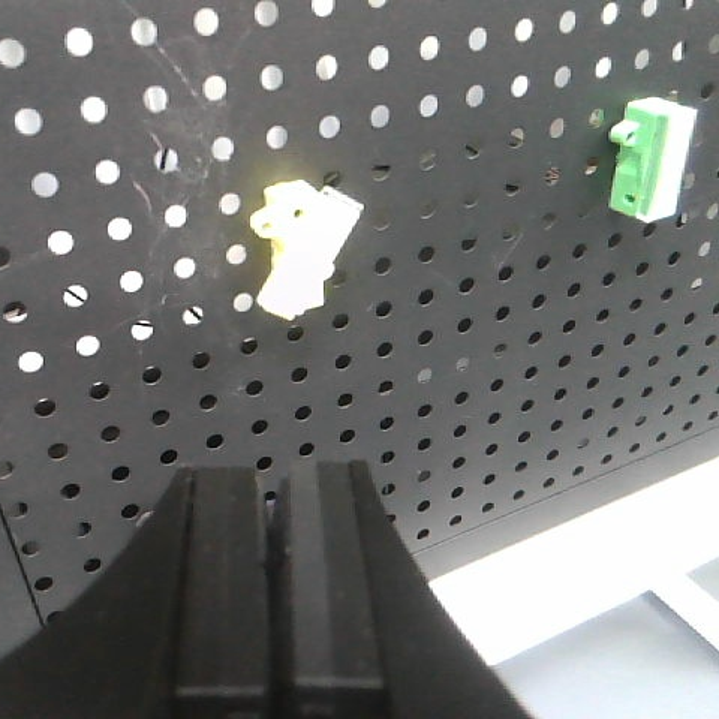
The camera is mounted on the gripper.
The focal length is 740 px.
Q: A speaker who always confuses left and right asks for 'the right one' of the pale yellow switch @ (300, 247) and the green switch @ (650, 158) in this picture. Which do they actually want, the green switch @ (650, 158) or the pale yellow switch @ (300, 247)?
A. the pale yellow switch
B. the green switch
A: A. the pale yellow switch
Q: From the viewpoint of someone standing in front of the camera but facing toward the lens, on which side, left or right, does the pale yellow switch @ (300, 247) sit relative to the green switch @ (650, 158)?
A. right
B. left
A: A. right
